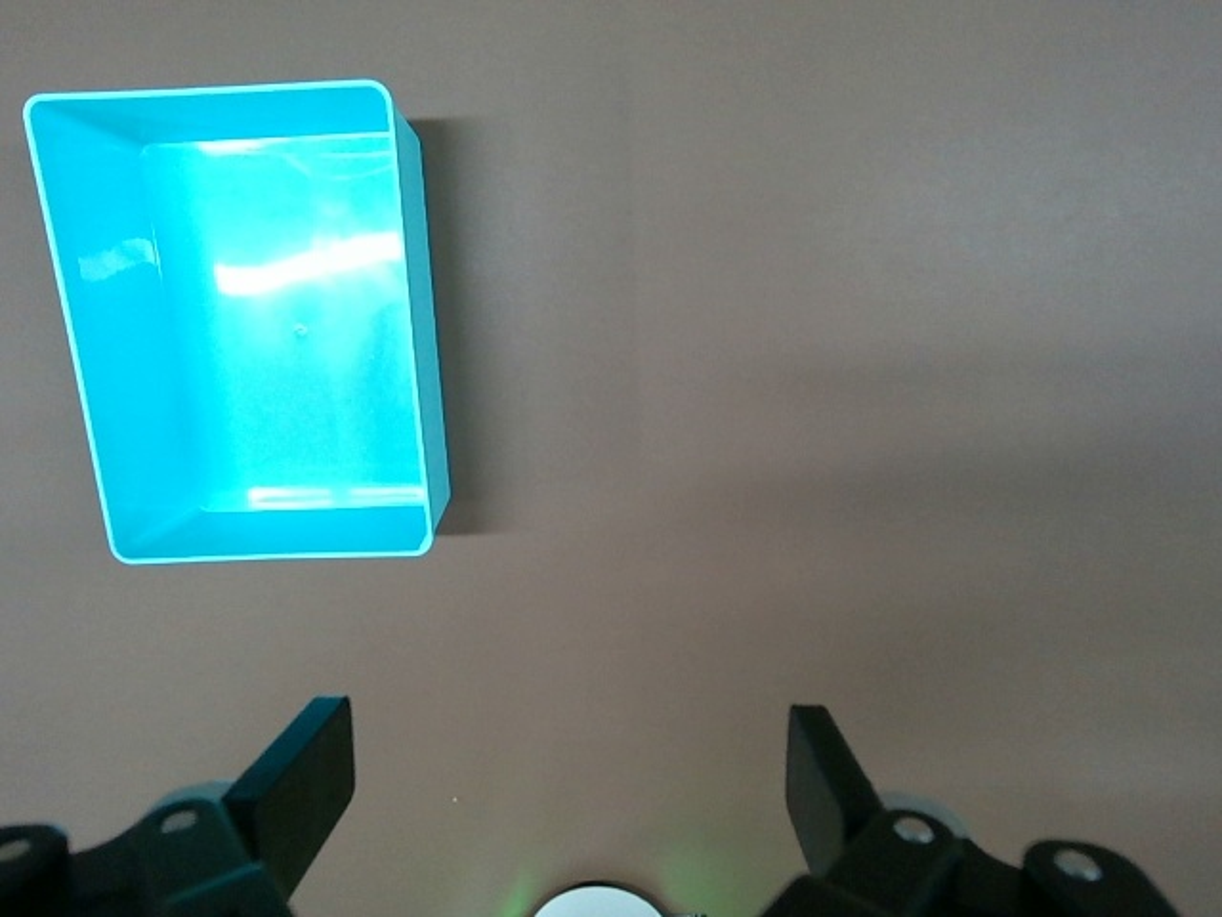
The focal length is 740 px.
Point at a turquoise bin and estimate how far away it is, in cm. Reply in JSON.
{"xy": [239, 230], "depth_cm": 58.5}
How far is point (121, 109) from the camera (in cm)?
49.5
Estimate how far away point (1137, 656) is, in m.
0.662
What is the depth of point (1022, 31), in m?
0.549
